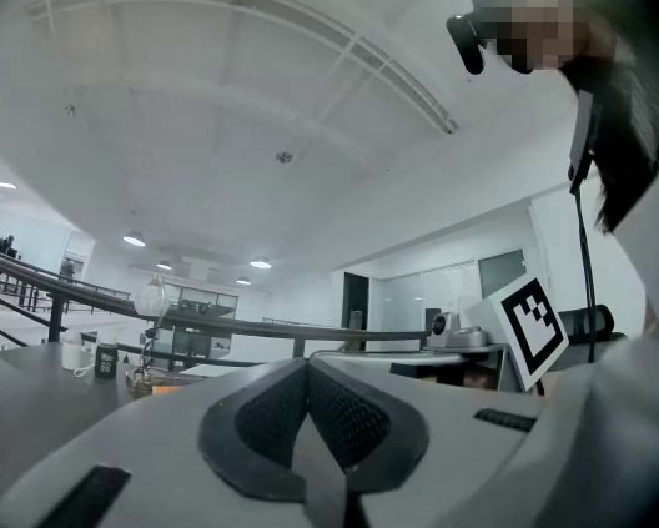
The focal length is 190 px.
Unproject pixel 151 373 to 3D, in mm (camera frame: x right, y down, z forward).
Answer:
(-622, 396, 440)

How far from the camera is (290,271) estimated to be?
5.373 meters

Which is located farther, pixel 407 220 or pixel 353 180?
pixel 353 180

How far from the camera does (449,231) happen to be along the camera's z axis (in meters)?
2.245

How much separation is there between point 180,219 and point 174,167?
69.83 inches

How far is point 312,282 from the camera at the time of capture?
210.91 inches

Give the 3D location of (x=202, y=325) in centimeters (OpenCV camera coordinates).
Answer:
(-60.6, 29.8, 76.5)

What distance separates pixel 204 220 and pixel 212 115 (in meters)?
2.917

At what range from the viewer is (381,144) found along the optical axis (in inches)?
104.84

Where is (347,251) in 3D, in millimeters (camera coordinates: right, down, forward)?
(346, -238, 3589)

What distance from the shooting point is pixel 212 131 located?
2235 millimetres

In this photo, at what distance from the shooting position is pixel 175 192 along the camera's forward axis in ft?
10.487

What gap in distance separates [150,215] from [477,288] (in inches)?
303.73

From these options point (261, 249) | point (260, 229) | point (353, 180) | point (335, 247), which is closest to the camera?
point (353, 180)

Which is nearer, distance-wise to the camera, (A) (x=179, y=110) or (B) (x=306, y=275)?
(A) (x=179, y=110)

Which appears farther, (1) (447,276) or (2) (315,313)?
(2) (315,313)

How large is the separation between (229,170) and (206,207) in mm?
1385

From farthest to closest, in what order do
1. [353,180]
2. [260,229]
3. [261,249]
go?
[261,249]
[260,229]
[353,180]

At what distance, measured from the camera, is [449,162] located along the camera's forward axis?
215.9 centimetres

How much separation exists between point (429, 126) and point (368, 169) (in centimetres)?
117.0

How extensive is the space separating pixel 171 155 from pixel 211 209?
1.602 m

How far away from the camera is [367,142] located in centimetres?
265.7

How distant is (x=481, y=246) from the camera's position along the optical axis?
317.7 centimetres
